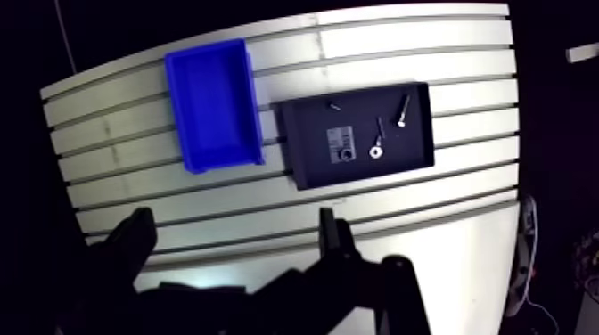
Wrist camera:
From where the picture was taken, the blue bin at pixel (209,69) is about 0.456 meters away.
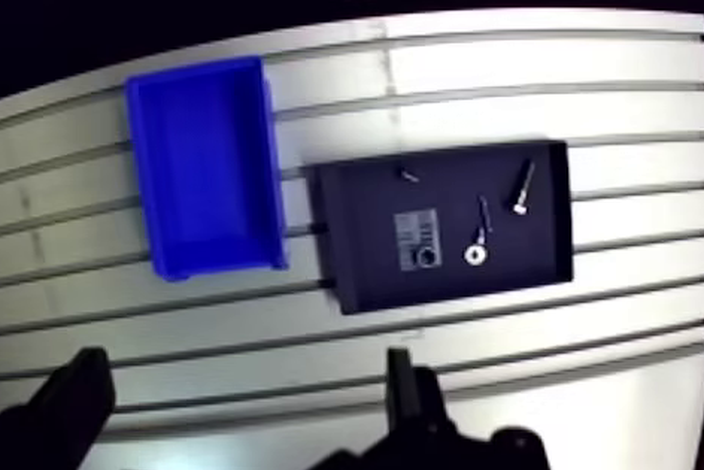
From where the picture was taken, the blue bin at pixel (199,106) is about 0.451 meters away.
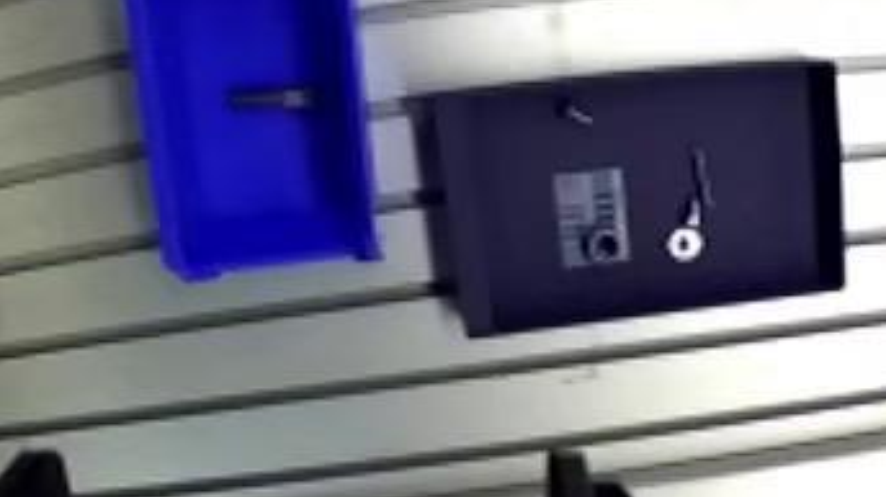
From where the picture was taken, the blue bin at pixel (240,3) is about 0.475 meters away.
